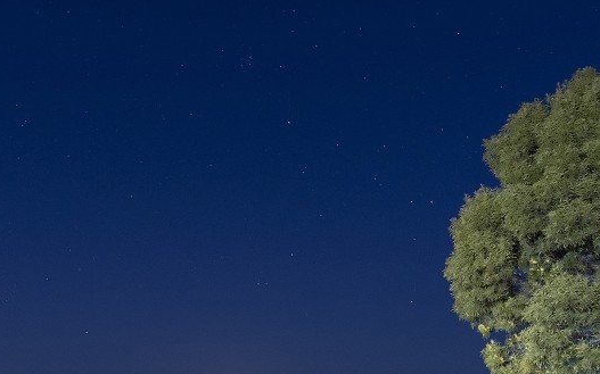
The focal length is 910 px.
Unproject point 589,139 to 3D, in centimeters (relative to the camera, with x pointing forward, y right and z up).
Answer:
(2256, 740, 120)

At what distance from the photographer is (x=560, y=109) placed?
23472 millimetres

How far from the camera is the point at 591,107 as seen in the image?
22963mm

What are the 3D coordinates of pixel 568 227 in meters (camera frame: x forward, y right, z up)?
(22.33, 6.75, -1.05)

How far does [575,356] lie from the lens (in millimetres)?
21635

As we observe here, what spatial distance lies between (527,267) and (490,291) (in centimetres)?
121

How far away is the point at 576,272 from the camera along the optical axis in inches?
922

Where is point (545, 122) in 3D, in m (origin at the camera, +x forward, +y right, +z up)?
(23.53, 6.53, 1.71)

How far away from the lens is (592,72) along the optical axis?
23829mm

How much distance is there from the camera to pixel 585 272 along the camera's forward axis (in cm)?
2345

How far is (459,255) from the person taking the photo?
25.3m

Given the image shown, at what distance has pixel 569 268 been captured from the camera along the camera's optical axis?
2339 cm

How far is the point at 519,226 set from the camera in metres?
23.3
